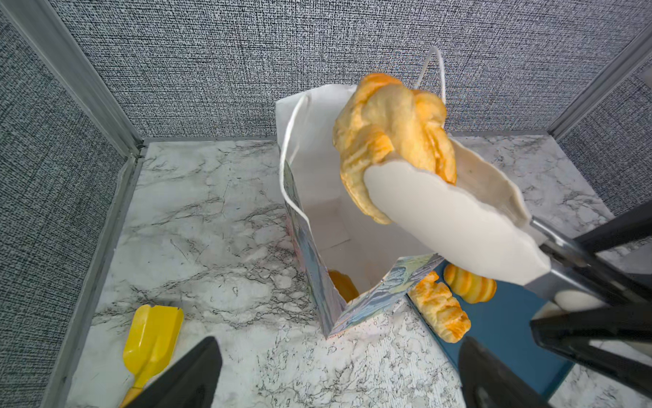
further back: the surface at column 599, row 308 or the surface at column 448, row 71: the surface at column 448, row 71
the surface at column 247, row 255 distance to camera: 454 mm
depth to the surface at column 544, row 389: 367 mm
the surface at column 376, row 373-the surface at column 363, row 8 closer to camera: the surface at column 376, row 373
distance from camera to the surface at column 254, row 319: 399 mm
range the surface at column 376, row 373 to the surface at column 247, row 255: 287 mm
